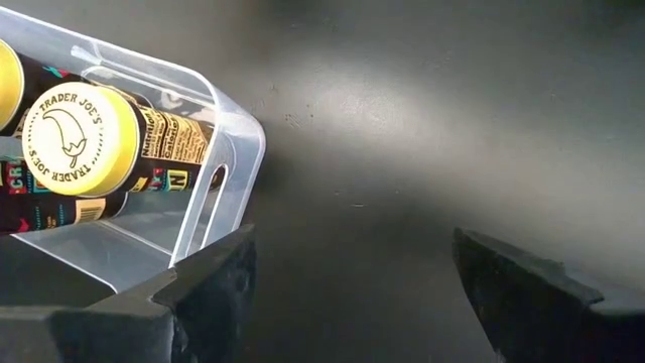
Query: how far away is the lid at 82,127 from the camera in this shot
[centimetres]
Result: about 13.6 centimetres
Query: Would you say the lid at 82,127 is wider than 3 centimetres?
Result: yes
